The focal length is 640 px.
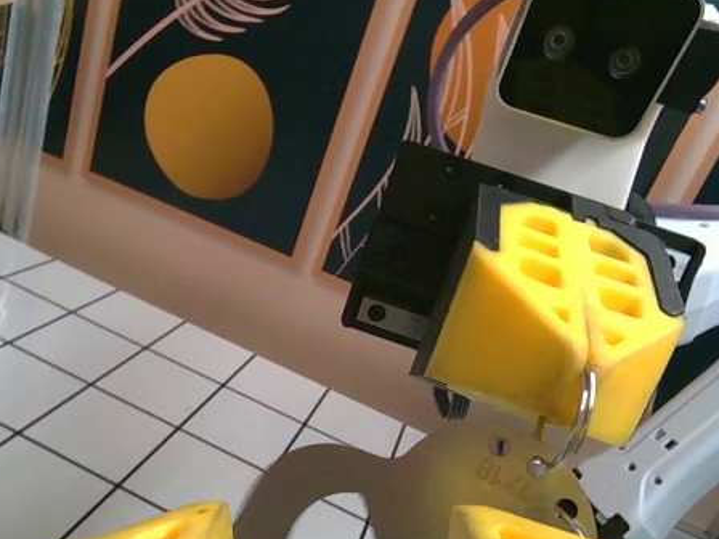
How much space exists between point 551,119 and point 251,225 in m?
0.655

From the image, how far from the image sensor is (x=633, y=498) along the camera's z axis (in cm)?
42.6

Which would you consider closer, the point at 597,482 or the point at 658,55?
the point at 658,55

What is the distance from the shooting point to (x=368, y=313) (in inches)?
8.38

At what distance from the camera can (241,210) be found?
2.665ft

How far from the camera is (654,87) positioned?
17.7 centimetres

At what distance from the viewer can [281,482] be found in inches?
22.78

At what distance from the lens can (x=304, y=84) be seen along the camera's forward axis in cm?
75.4

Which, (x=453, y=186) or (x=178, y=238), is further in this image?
(x=178, y=238)

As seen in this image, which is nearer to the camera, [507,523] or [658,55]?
[507,523]

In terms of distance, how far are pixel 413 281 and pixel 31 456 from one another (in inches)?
17.21

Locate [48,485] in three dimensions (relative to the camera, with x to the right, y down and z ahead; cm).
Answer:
(-24.4, 16.9, 47.6)

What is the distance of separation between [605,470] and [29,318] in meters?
0.586

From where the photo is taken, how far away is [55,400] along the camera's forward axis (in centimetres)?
56.9

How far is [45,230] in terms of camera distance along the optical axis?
887 mm

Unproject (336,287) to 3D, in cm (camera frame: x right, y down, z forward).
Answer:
(-3.0, 2.4, 80.4)

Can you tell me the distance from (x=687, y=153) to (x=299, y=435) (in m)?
0.500

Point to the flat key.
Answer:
[463,482]
